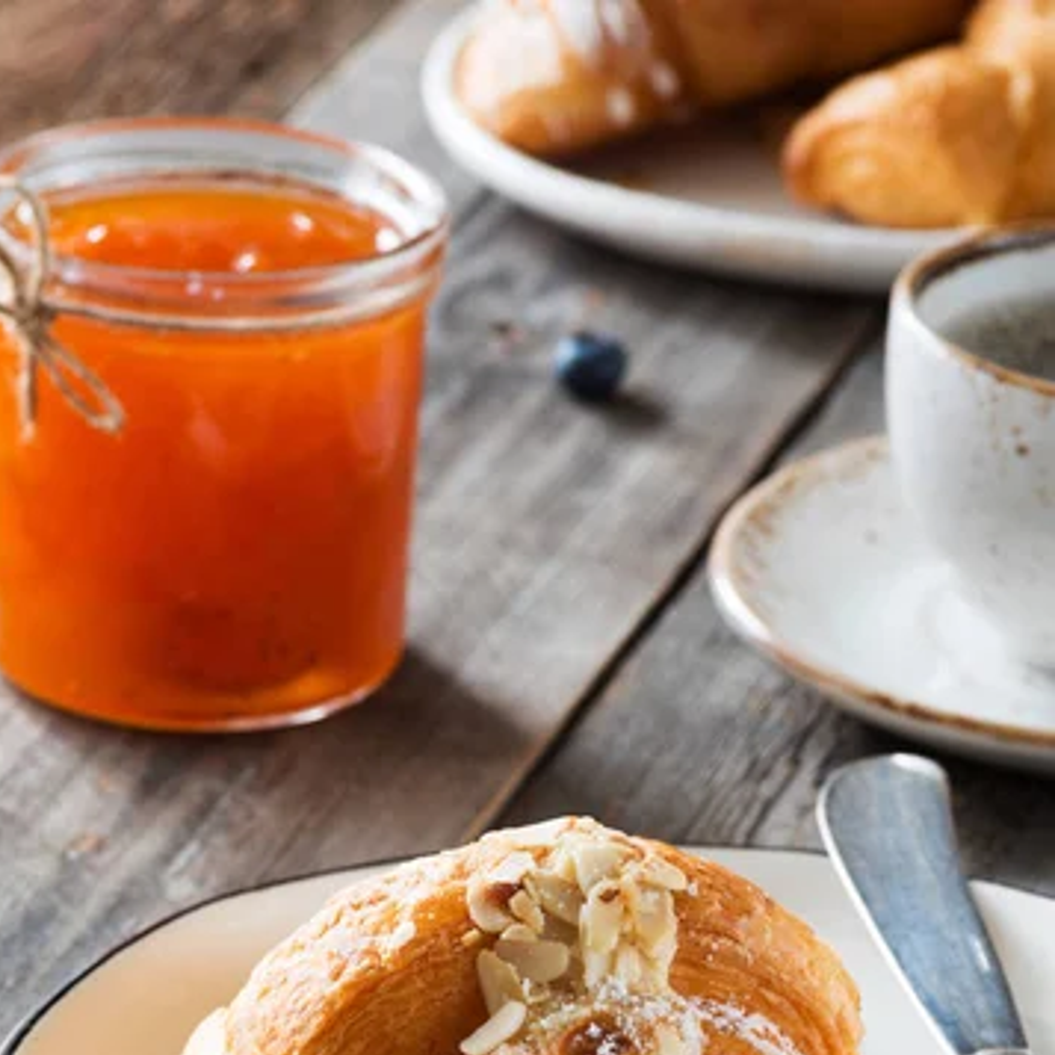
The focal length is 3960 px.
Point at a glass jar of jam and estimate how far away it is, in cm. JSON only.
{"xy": [202, 415], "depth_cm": 68.6}
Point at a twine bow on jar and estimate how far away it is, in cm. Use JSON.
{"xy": [25, 299], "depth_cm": 68.0}
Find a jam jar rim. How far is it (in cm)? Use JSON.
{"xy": [231, 288], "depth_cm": 67.8}
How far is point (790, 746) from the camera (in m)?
0.72
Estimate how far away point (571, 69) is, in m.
0.90
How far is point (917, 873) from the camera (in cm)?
64.2
